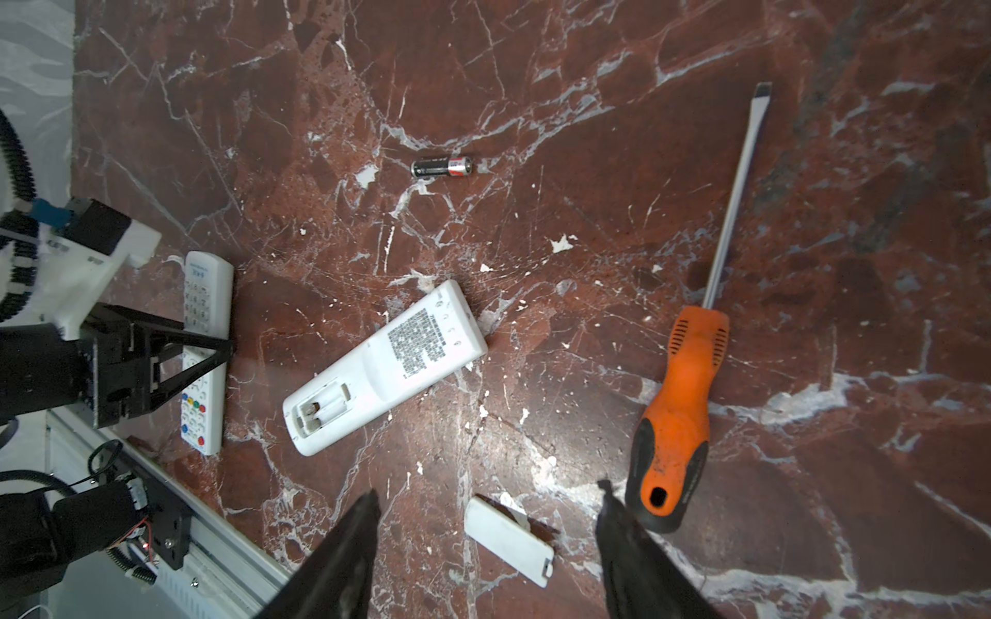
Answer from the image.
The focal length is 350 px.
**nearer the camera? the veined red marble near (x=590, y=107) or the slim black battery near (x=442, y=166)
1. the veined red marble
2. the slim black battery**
1. the veined red marble

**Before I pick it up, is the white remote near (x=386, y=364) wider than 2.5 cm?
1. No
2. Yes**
2. Yes

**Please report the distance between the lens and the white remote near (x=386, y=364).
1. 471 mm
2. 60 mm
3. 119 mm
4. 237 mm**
4. 237 mm

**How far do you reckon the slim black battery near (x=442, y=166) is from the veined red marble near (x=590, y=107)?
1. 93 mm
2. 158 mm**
1. 93 mm

